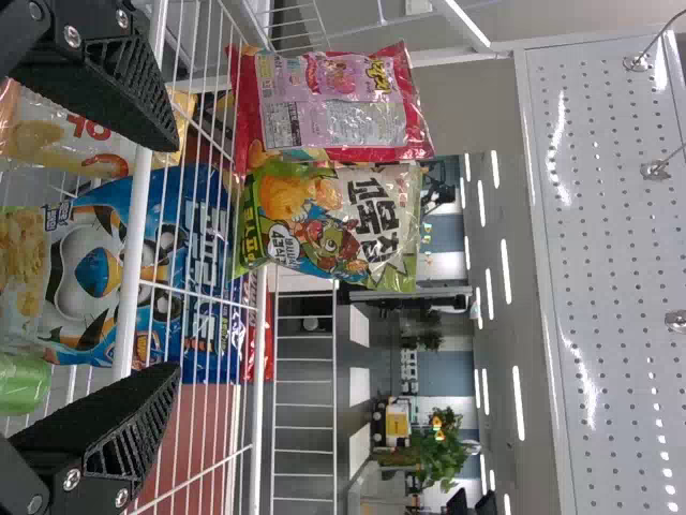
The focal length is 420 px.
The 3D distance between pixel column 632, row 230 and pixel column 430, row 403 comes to 692 cm.
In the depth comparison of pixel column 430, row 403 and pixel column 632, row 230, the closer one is pixel column 632, row 230.
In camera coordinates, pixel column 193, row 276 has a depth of 50 cm.
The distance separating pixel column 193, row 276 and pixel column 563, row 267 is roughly 43 cm.
